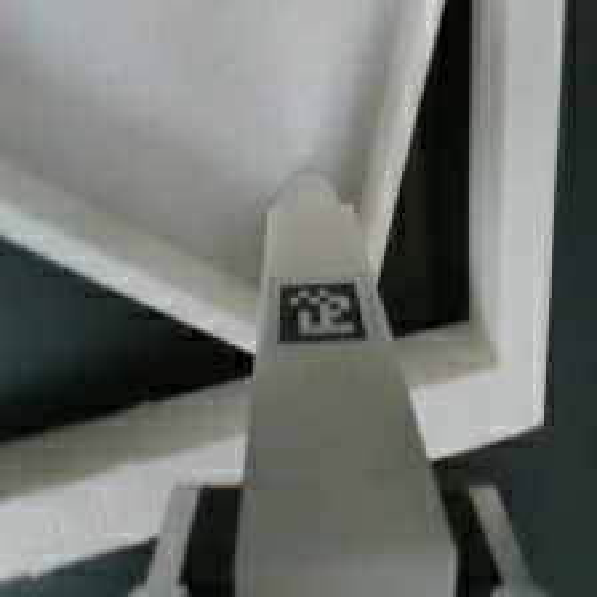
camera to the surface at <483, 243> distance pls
18 cm

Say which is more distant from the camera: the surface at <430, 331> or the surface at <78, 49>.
The surface at <430, 331>

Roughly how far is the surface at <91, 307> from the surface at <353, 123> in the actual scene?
13 cm

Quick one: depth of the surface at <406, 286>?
20 cm

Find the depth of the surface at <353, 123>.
18 cm

